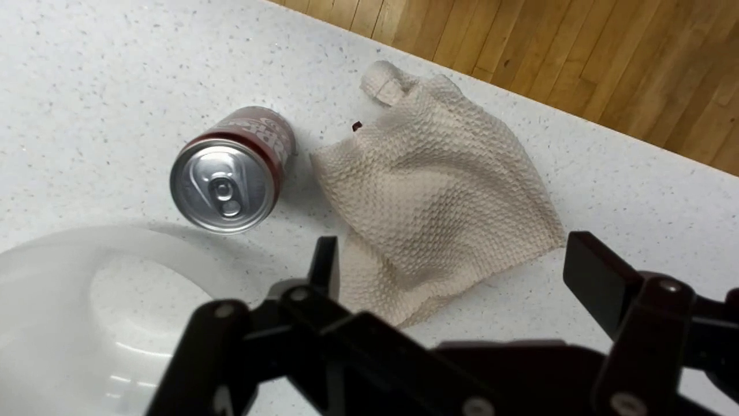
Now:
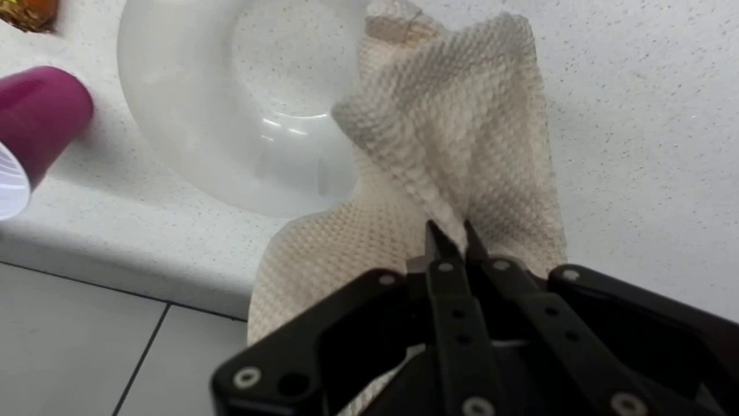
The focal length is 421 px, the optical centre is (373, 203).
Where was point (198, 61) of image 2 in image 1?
[51, 316]
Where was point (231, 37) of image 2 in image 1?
[89, 288]
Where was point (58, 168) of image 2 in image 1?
out of view
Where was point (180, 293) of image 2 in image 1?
out of view
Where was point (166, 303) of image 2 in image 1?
out of view
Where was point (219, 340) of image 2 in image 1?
out of view
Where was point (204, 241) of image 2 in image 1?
out of view
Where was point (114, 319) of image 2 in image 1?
out of view
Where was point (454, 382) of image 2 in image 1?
on the gripper
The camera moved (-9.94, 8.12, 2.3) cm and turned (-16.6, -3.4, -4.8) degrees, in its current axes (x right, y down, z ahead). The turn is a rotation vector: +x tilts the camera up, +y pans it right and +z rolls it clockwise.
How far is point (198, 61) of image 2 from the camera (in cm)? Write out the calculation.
Same point in image 1: (51, 316)
Lens distortion: small
Without the rotation = (51, 316) rotated by (16.6, 3.4, 4.8) degrees = (93, 165)
Parallax in x = 93 - 198 = -105 px
Pixels from centre = 93 - 373 = -280 px
Depth = (focal length * move right - pixels from centre * move ahead) / parallax = (421 * (-9.94) - (-280) * 2.3) / (-105) = (-4184.74 - (-644)) / (-105) = -3540.74 / (-105) = 33.7 cm
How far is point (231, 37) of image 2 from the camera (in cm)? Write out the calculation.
Same point in image 1: (89, 288)
Lens distortion: small
Without the rotation = (89, 288) rotated by (16.6, 3.4, 4.8) degrees = (125, 142)
Parallax in x = 125 - 231 = -106 px
Pixels from centre = 125 - 373 = -248 px
Depth = (focal length * move right - pixels from centre * move ahead) / parallax = (421 * (-9.94) - (-248) * 2.3) / (-106) = (-4184.74 - (-570.4)) / (-106) = -3614.34 / (-106) = 34.1 cm
